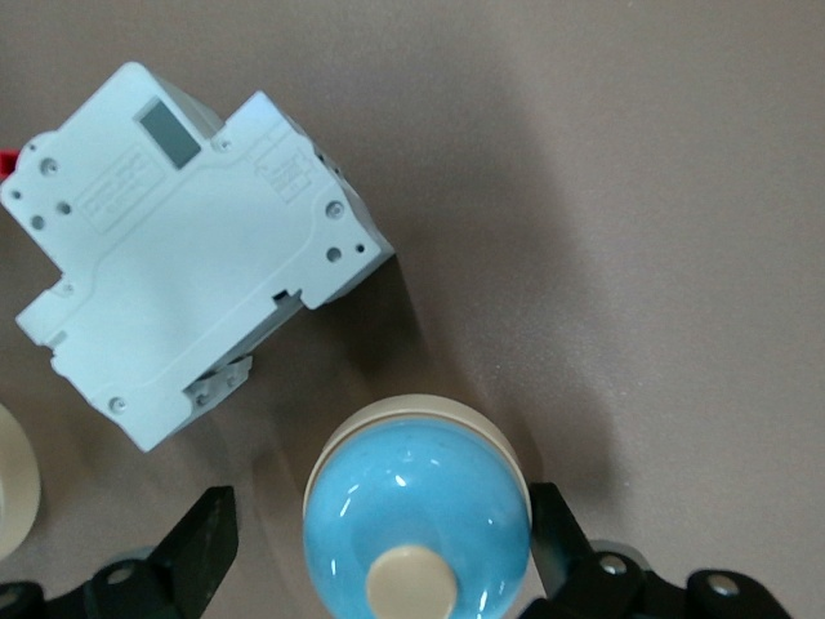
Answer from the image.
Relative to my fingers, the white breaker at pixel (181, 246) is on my left.
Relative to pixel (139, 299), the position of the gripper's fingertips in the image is lower.
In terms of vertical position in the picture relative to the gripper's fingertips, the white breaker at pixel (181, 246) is further up.
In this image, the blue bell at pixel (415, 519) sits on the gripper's right.
